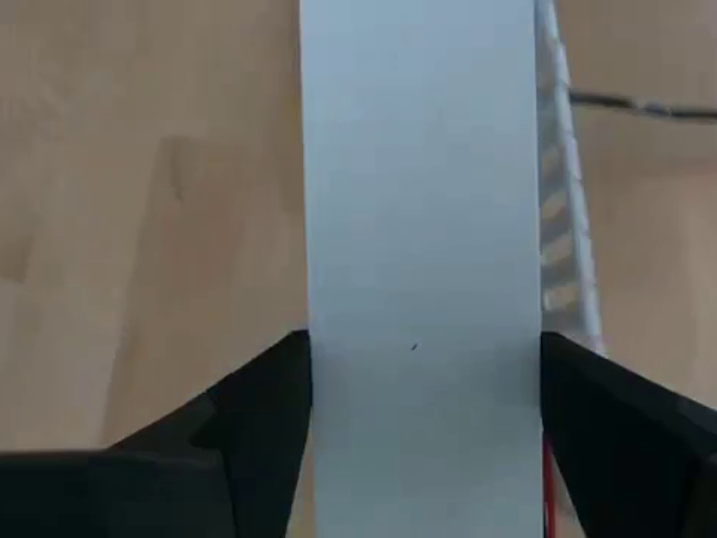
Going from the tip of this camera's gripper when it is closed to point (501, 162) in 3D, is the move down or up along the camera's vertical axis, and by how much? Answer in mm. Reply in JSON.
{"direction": "up", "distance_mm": 42}

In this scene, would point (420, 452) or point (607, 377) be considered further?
point (420, 452)

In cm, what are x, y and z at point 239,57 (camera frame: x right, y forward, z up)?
(-5.3, 22.0, 9.5)

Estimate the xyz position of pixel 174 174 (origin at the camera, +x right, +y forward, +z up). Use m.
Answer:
(-0.078, 0.208, 0.040)

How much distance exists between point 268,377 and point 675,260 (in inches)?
7.13

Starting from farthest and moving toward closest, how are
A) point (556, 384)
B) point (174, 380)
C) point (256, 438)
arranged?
point (174, 380) > point (556, 384) > point (256, 438)

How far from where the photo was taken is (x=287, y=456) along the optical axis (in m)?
0.084

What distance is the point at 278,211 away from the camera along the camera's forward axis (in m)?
0.202

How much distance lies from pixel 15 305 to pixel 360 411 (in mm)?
170

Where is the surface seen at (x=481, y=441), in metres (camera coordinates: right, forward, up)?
(0.025, 0.098, -0.035)

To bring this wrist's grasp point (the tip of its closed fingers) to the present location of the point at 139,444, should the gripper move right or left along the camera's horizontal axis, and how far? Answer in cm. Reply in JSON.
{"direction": "left", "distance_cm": 4.2}

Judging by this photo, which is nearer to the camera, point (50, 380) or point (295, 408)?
point (295, 408)

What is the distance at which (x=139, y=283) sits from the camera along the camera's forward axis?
198mm

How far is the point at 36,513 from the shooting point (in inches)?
1.44

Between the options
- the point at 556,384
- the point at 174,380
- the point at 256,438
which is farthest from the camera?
the point at 174,380

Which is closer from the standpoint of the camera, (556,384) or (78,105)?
(556,384)

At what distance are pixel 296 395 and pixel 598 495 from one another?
5.4 cm

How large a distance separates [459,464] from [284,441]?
38 millimetres

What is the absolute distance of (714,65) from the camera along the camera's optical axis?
209 millimetres

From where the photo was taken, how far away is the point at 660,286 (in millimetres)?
187

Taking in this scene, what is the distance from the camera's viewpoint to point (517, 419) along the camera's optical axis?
0.098 m

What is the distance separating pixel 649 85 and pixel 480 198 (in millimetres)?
163

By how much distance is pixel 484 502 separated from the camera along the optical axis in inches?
3.82

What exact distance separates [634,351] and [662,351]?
0.011 m

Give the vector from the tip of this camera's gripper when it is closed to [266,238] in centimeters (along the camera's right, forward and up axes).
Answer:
(-5.3, 9.1, 3.1)

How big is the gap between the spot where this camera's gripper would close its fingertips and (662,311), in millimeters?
129

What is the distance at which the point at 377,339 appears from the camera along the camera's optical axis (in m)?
0.101
